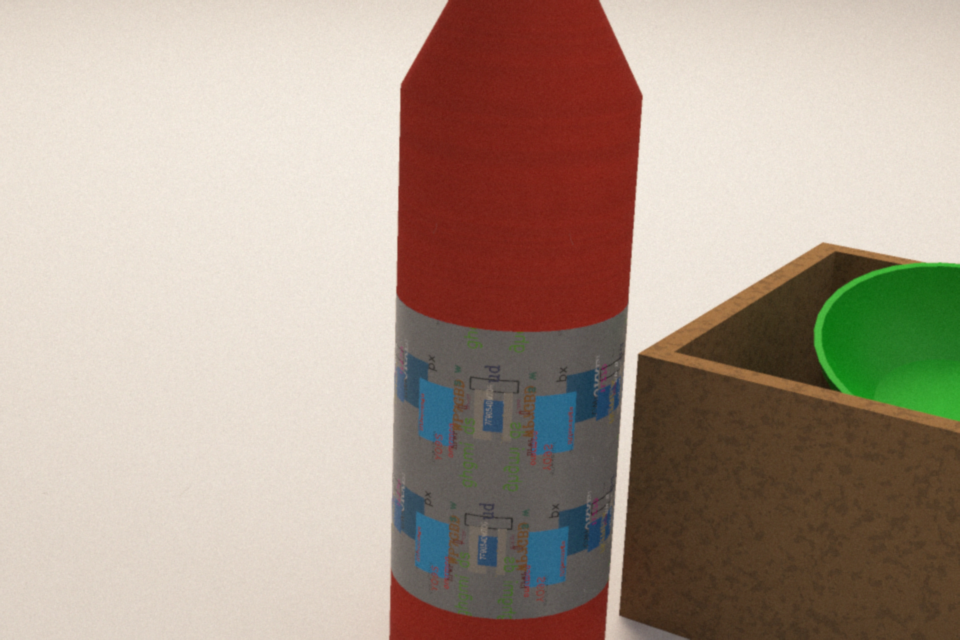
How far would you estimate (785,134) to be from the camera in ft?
5.234

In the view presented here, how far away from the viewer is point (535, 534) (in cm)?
61.3

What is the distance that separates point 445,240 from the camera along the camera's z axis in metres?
0.582

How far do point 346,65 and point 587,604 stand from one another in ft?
4.201

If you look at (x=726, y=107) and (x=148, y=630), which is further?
(x=726, y=107)

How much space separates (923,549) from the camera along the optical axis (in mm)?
623

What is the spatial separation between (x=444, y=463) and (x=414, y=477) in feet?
0.061

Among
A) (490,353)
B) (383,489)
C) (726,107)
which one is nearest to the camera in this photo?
(490,353)

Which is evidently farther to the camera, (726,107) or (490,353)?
(726,107)

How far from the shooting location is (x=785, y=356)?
0.786 meters

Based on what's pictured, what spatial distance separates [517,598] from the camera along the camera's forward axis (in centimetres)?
62.1

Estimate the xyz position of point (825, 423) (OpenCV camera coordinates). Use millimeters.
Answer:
(132, 39, 631)

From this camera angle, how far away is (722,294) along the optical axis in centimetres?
112.6

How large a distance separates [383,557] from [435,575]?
12.8cm

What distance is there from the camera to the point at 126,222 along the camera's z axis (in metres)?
1.237

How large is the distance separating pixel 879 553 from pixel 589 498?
11.5cm

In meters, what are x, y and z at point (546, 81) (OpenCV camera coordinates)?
(0.023, -0.081, 0.561)

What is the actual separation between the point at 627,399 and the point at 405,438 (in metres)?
0.337

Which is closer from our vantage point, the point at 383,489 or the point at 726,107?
the point at 383,489

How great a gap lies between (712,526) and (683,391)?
0.057 m

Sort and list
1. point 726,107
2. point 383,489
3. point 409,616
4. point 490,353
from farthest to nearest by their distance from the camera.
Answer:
point 726,107
point 383,489
point 409,616
point 490,353

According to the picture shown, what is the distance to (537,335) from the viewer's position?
0.586 meters

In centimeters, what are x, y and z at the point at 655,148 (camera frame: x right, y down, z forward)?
(16.1, -15.8, 152.1)
